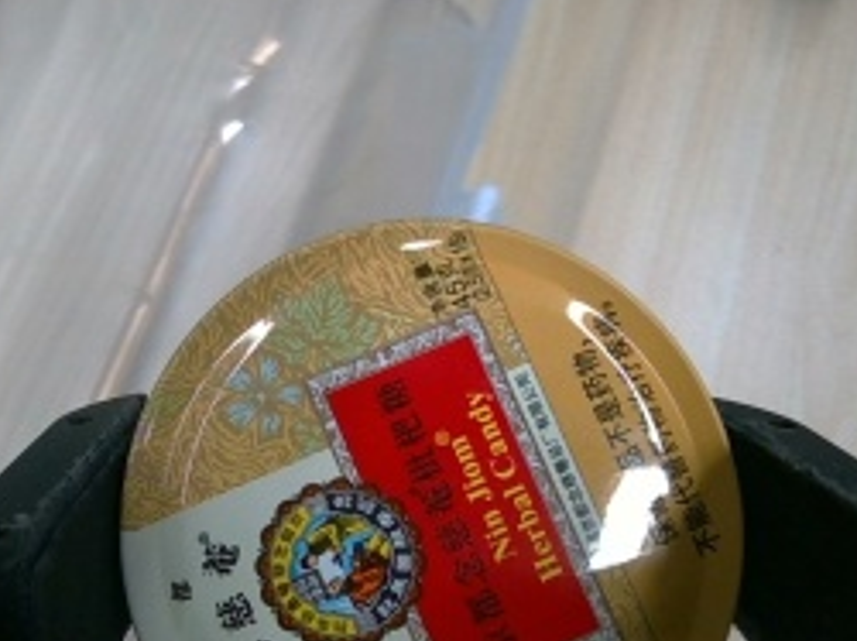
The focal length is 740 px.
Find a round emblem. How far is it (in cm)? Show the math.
Pixel: (341, 560)
Edge pixels: (275, 611), (404, 519)
Size in the image = sqrt((404 - 275)^2 + (611 - 519)^2) = 158 px
Real size: about 1.6 cm
Depth = focal length * real size / size in the image = 740 * 1.6 / 158 = 7.5 cm
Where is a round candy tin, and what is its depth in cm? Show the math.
Pixel: (430, 539)
Edge pixels: (125, 510), (738, 510)
Size in the image = 738 - 125 = 613 px
Real size: about 6.6 cm
Depth = focal length * real size / size in the image = 740 * 6.6 / 613 = 8.0 cm
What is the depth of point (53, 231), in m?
0.242
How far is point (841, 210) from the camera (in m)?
0.253
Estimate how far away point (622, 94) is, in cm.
26.0
